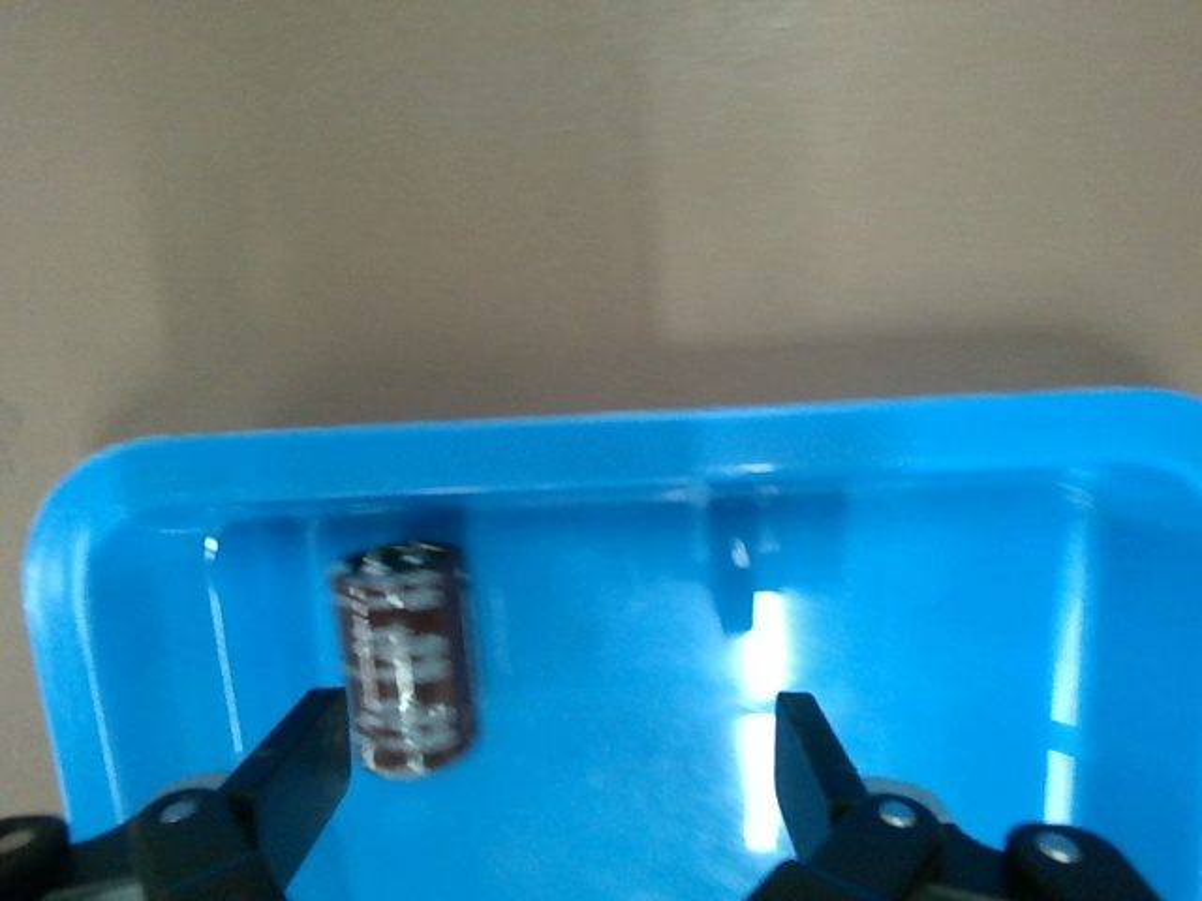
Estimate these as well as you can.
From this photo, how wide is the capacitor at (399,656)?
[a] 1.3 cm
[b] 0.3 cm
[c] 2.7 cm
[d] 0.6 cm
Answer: c
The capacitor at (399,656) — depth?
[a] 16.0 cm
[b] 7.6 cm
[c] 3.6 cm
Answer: a
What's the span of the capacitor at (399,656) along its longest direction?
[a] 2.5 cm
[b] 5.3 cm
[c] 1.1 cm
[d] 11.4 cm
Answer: b
